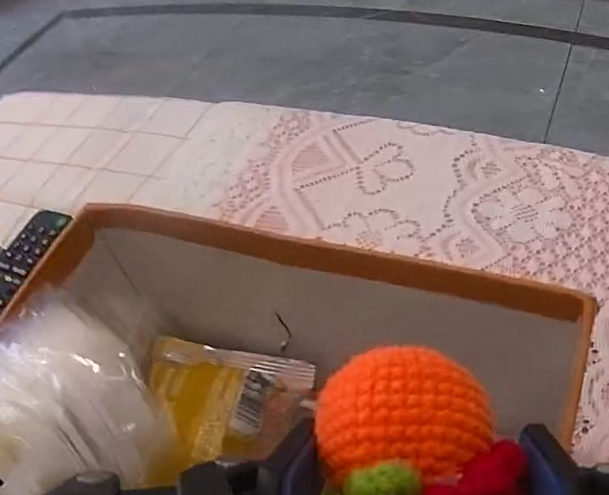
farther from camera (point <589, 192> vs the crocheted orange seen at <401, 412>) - point <589, 192>
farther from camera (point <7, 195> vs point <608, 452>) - point <7, 195>
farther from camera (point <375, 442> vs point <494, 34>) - point <494, 34>
